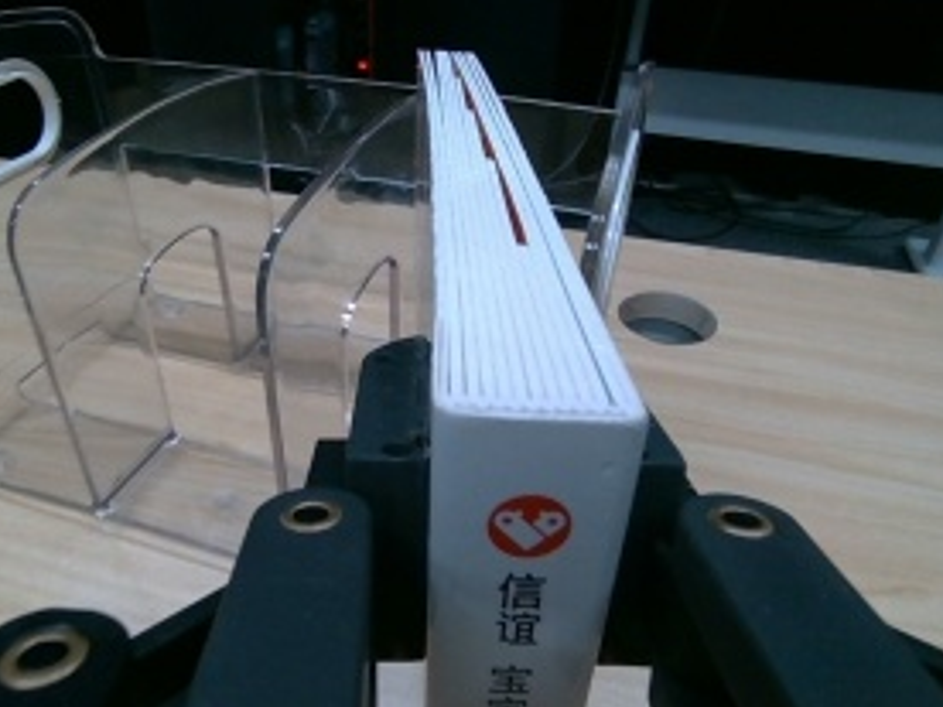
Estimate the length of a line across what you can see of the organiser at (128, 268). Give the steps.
True size ~ 19.0 cm
Edge pixels: (41, 495), (135, 61)
Size in the image = sqrt((135 - 41)**2 + (495 - 61)**2) = 444 px
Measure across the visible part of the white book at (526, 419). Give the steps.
True size ~ 1.9 cm
Edge pixels: (433, 420), (645, 419)
Size in the image = sqrt((645 - 433)**2 + (420 - 419)**2) = 212 px
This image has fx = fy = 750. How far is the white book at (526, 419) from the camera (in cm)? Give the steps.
Depth = focal length * true size / size in the image = 750 * 1.9 / 212 = 6.7 cm
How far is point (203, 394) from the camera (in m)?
0.336
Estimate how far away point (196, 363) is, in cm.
35.5
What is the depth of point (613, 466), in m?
0.068
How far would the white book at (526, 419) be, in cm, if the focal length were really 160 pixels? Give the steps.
Depth = focal length * true size / size in the image = 160 * 1.9 / 212 = 1.4 cm
